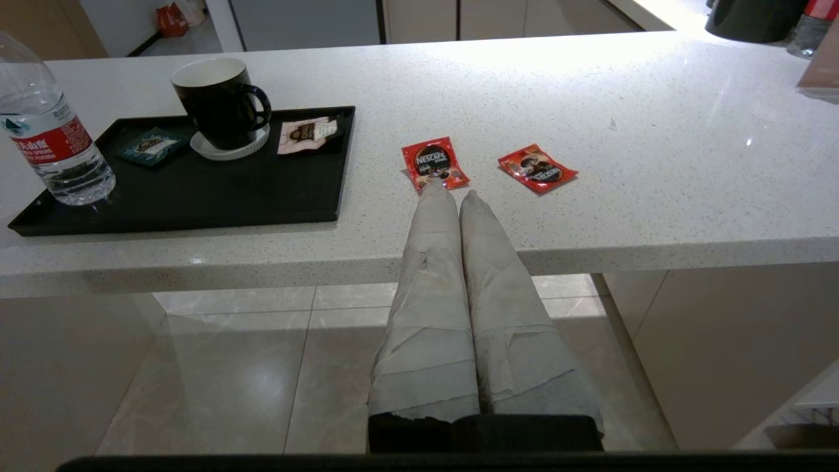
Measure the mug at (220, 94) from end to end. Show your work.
Actual size ≈ 12.2 cm
Edge pixels: (197, 61), (252, 141)
Apparent size = √((252 - 197)² + (141 - 61)²) = 97 px
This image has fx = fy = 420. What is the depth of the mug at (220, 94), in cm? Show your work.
Distance = focal length · actual size / apparent size = 420 · 12.2 / 97 = 52.8 cm
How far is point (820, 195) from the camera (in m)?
0.469
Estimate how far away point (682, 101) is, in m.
0.633
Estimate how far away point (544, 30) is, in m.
1.815
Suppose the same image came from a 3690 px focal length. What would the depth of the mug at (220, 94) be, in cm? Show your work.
Distance = focal length · actual size / apparent size = 3690 · 12.2 / 97 = 464.1 cm
